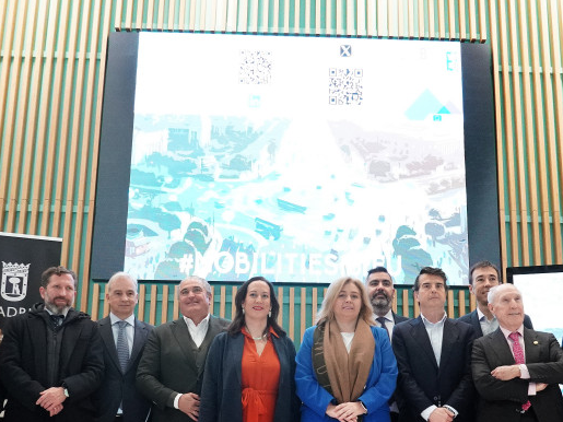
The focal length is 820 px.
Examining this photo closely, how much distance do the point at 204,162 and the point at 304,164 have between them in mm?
681

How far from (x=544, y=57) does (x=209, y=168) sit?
264cm

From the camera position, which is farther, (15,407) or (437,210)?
(437,210)

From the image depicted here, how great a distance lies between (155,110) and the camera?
5.78 metres

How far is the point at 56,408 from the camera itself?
3509 mm

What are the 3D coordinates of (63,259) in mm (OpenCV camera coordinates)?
(-1472, 336, 5601)

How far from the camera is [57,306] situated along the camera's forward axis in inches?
149

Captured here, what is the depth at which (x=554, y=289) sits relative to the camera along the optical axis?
476 cm

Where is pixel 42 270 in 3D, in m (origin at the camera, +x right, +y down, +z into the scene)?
(-1.36, 0.34, 4.71)

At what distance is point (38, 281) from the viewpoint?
15.4 ft

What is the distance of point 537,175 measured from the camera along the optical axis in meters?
5.86

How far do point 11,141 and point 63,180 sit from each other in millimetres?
492

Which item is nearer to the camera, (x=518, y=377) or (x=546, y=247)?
(x=518, y=377)

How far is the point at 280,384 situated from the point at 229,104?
8.92ft

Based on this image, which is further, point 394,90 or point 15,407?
point 394,90

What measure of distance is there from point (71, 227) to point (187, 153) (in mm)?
942

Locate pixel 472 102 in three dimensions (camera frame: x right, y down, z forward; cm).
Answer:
(136, -77, 586)

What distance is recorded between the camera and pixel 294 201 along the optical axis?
18.3 feet

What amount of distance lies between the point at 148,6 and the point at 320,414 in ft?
12.5

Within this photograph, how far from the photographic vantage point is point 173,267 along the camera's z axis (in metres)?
5.42

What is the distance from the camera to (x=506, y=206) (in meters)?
5.76
